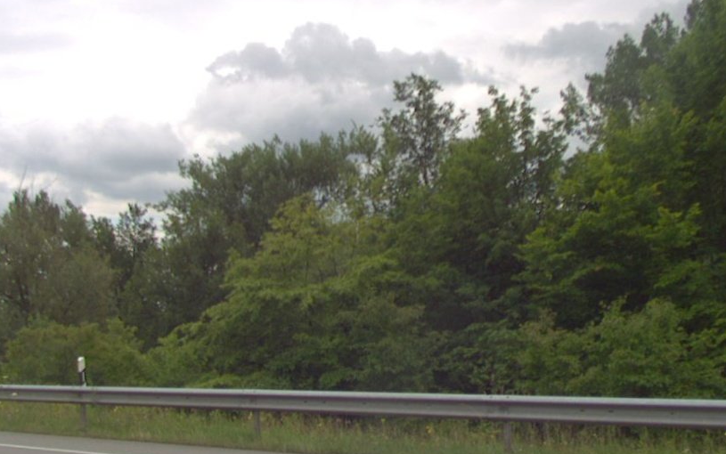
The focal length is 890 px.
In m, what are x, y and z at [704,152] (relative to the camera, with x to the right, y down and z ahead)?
(6.02, -1.23, 16.53)

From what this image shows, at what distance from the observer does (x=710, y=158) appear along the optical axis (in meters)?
16.6

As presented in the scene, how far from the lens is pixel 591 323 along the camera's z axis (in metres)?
16.2

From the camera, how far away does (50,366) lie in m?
21.3

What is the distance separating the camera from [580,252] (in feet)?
56.3

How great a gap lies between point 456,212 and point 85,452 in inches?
382

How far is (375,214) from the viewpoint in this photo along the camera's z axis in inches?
918

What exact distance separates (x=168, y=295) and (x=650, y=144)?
5250cm

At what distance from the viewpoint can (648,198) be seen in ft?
51.0

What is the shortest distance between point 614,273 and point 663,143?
2.31 m

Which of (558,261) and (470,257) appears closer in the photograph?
(558,261)

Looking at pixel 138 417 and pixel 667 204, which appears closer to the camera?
pixel 138 417

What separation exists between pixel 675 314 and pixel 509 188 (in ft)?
21.4

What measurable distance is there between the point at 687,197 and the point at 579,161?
267 centimetres

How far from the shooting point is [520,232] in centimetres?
1936

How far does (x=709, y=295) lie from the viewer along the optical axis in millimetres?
15701

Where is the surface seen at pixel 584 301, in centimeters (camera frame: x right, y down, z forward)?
(395, 132, 1626)

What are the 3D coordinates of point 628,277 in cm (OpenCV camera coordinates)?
(482, 92, 1665)

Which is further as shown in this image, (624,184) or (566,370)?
(624,184)

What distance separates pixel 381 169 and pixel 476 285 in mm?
5448

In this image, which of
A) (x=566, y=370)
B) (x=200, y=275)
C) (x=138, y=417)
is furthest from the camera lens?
(x=200, y=275)

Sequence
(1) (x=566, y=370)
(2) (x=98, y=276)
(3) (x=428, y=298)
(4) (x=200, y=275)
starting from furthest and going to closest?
1. (4) (x=200, y=275)
2. (2) (x=98, y=276)
3. (3) (x=428, y=298)
4. (1) (x=566, y=370)

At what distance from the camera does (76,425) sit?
16526 mm
